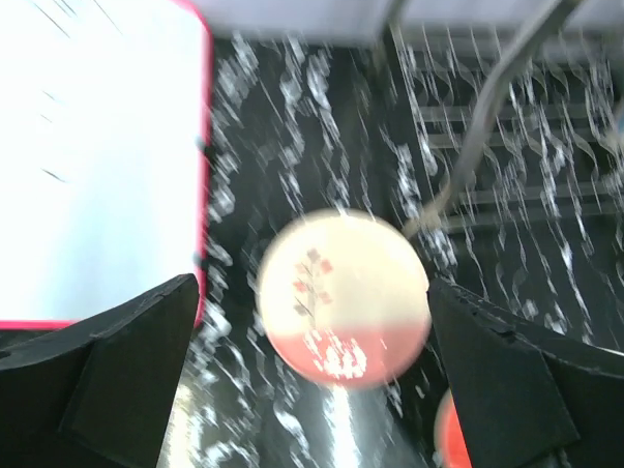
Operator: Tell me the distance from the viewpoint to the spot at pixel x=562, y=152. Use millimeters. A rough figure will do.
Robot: 607 mm.
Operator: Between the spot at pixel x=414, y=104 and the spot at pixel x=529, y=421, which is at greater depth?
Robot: The spot at pixel x=414, y=104.
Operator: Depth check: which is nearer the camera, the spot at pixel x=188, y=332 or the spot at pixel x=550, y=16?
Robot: The spot at pixel x=188, y=332.
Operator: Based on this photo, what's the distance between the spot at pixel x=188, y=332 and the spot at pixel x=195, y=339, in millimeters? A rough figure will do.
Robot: 339 mm.
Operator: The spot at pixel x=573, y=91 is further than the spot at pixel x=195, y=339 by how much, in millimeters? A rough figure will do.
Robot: 187 mm.
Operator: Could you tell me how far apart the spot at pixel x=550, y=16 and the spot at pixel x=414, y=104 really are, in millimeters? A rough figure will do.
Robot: 346 mm.
